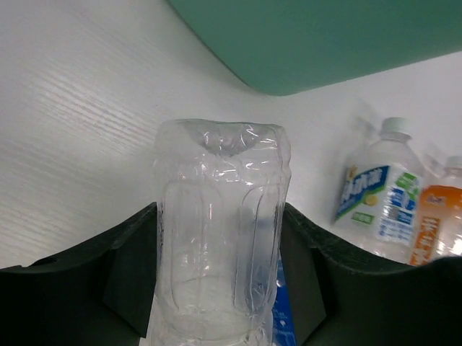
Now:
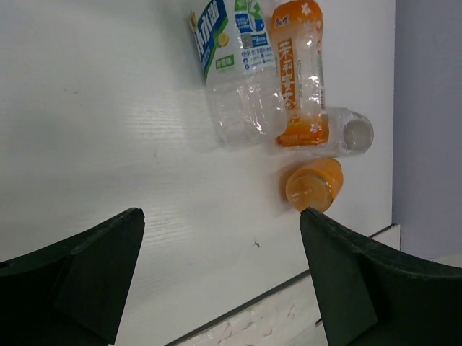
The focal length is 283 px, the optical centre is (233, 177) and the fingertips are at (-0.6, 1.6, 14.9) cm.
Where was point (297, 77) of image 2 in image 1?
[432, 257]
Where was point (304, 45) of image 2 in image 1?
[452, 231]
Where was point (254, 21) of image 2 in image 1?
[407, 201]
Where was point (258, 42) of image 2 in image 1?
[402, 218]
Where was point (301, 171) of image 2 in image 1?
out of view
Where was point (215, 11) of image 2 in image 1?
[376, 176]
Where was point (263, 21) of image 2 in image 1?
[416, 202]
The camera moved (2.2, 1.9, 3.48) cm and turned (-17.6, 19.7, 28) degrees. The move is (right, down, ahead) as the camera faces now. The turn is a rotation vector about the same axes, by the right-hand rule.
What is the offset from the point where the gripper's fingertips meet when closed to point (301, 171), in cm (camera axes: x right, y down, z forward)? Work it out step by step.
In image 1: out of view, so can't triangulate
Depth by eye ≈ 36.7 cm
Right of the camera = (x - centre x) * depth / focal length = (301 - 233) * 36.7 / 283 = 8.8 cm
Down from the camera = (y - centre y) * depth / focal length = (171 - 177) * 36.7 / 283 = -0.8 cm
From the fingertips = (right, down, depth) - fingertips = (8.8, -0.8, 36.7) - (-0.6, 1.6, 14.9) = (9.4, -2.4, 21.8) cm
Between the fingers? no
